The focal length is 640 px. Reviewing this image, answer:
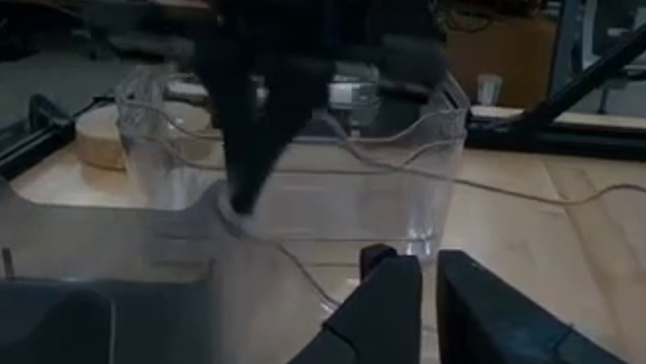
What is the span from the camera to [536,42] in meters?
2.378

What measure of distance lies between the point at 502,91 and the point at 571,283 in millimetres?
2083

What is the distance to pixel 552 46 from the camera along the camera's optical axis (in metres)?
2.376

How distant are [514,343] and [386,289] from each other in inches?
0.82

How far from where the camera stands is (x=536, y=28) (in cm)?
236.1

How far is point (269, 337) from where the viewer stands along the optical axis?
41.8cm

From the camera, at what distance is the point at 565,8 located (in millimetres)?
2211

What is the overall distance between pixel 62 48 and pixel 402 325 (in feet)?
13.970

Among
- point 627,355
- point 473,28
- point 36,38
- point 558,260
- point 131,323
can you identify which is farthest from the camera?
point 36,38

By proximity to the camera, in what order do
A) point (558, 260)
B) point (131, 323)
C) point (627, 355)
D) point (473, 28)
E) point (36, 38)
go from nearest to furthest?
point (131, 323) → point (627, 355) → point (558, 260) → point (473, 28) → point (36, 38)

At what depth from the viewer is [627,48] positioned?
68.7 centimetres

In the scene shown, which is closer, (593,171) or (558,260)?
(558,260)

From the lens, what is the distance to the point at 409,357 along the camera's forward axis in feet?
0.228

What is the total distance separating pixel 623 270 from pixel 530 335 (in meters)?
0.488

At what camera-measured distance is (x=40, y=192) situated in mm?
592

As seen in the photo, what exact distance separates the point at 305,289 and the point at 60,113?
40.4 centimetres

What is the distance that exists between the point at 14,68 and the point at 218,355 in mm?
3797

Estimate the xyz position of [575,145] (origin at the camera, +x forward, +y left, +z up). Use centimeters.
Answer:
(73.2, -29.9, 4.3)

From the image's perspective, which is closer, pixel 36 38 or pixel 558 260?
pixel 558 260

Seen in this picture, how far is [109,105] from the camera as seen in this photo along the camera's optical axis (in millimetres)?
736

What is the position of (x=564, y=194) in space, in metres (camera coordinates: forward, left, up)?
(0.633, -0.246, -0.013)

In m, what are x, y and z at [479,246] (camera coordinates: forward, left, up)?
(0.537, -0.134, -0.055)

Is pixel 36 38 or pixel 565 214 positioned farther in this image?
pixel 36 38
